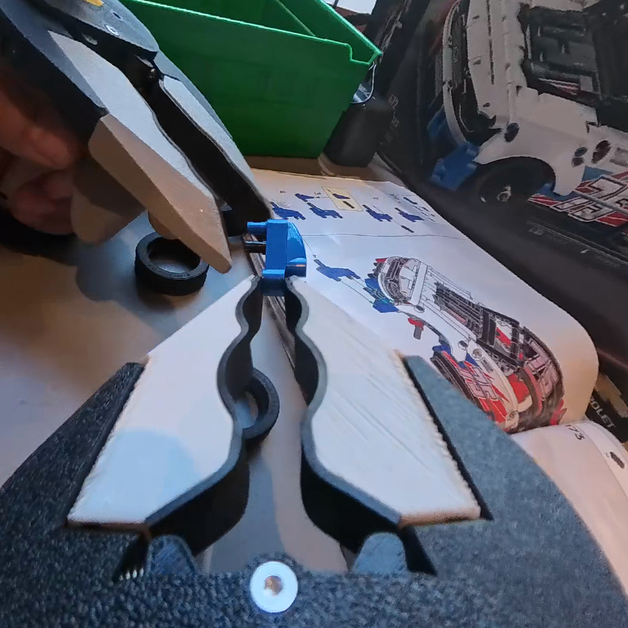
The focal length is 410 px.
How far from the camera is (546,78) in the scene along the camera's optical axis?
32.1 centimetres

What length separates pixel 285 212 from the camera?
31.1 cm

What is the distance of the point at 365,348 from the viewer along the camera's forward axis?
0.102 m

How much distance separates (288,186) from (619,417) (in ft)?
0.943

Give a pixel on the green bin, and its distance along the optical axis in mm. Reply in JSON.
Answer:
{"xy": [238, 55], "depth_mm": 287}

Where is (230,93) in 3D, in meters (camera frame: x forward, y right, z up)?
(0.310, -0.065, 0.166)

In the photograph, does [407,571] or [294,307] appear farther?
[294,307]

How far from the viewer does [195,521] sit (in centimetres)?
6.5

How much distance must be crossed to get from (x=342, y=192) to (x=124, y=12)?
8.08 inches

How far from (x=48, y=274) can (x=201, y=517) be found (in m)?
0.204

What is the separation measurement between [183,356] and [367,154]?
0.377 metres

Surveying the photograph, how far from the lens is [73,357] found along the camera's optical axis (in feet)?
0.622

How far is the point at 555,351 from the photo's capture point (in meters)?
0.269

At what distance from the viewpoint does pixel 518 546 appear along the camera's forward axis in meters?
0.062

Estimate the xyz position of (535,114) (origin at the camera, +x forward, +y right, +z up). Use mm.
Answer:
(329, 162, 149)

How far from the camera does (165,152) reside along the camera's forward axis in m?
0.142
